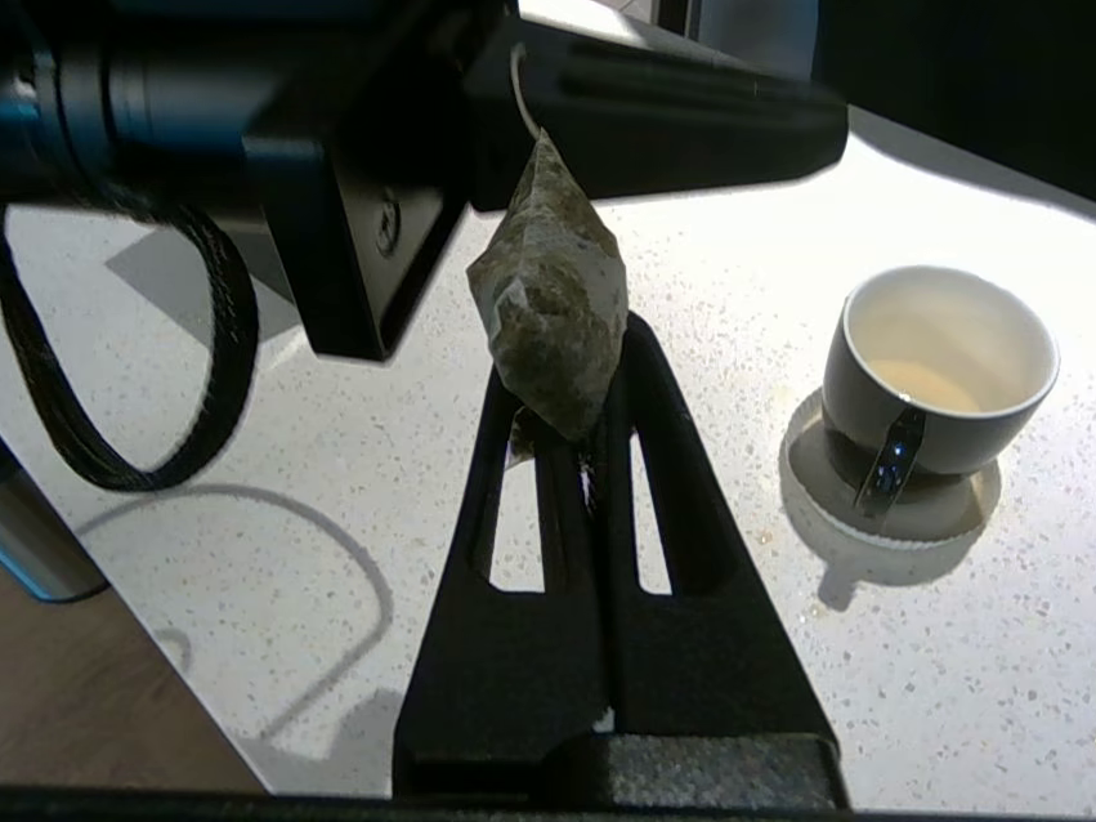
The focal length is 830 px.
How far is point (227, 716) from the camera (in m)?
0.374
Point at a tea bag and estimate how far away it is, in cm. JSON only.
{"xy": [548, 272], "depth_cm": 9.6}
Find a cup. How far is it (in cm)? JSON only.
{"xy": [943, 366], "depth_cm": 38.3}
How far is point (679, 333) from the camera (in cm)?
49.7
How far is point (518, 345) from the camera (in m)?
0.095
